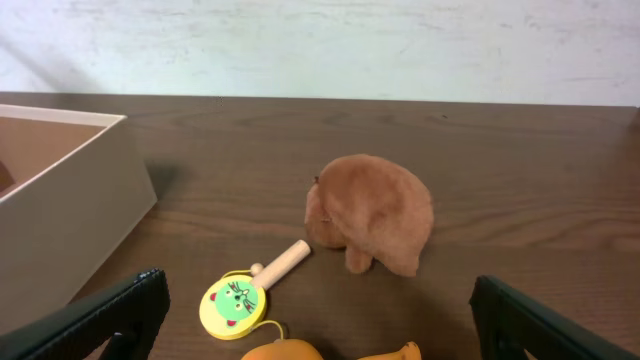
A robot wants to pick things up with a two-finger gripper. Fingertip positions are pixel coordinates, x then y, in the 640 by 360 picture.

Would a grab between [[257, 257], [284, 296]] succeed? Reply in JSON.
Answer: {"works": true}

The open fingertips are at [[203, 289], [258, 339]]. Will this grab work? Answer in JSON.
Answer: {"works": true}

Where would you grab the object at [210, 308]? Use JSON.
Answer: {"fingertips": [[234, 270], [282, 292]]}

